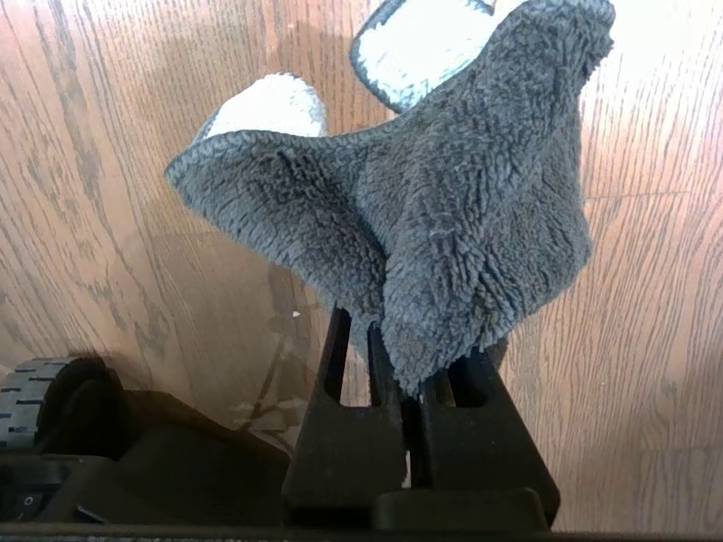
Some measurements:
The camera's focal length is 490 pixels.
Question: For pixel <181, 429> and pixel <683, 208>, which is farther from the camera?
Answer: Pixel <181, 429> lies farther out.

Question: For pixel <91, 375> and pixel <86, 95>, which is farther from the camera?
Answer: Pixel <91, 375> lies farther out.

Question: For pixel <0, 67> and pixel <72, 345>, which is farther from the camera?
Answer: Pixel <72, 345> lies farther out.

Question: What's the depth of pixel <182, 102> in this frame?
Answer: I'd estimate 420mm.

